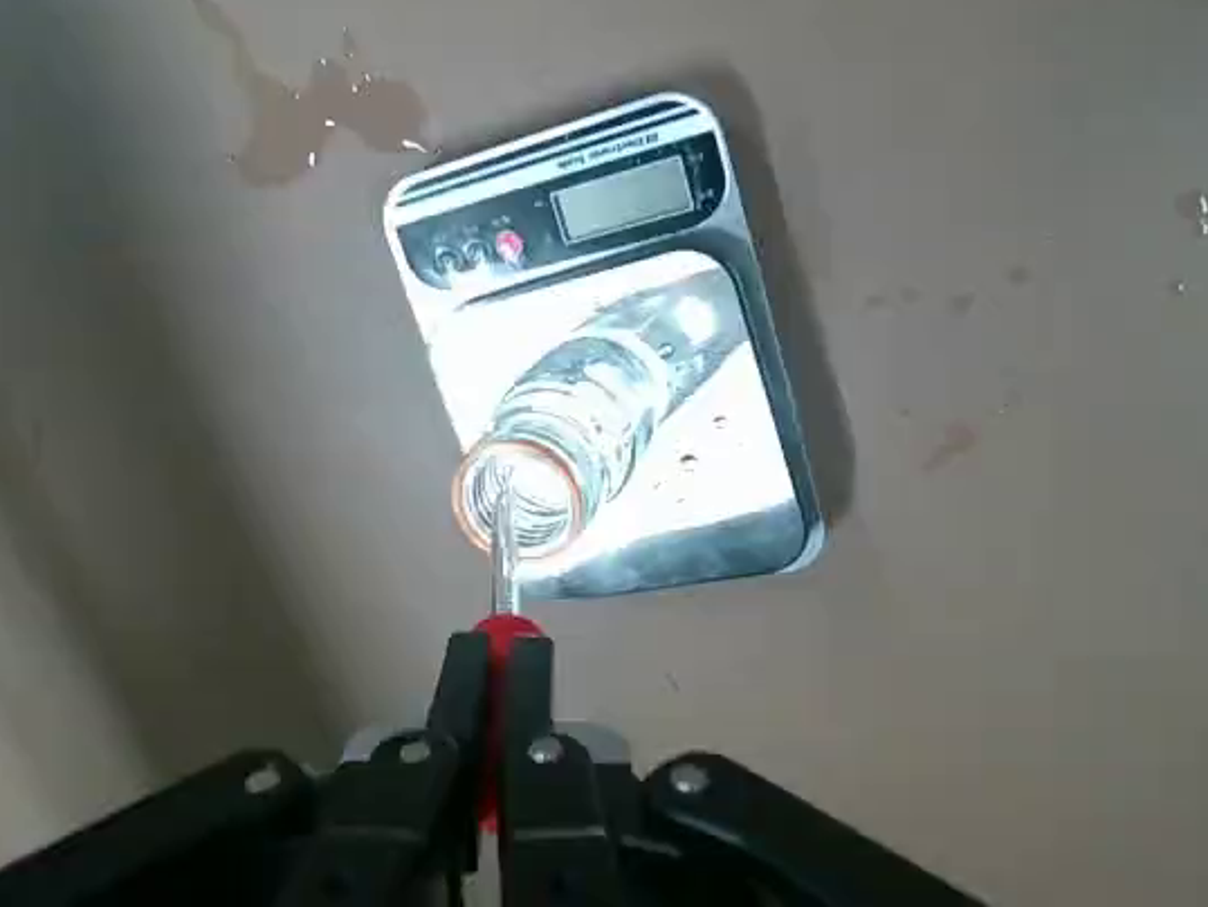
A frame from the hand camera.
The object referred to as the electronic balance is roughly 199 mm long.
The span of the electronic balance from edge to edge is 140 mm.
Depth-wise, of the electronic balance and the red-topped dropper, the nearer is the red-topped dropper.
